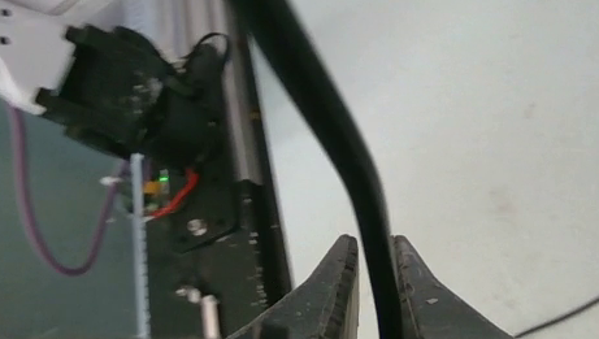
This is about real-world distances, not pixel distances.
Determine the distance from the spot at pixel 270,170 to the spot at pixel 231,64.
Approx. 117 mm.
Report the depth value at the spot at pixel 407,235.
Approx. 384 mm.
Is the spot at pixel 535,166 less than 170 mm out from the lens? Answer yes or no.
No.
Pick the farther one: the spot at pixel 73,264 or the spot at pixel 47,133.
The spot at pixel 47,133.
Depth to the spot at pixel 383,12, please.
Approx. 461 mm.
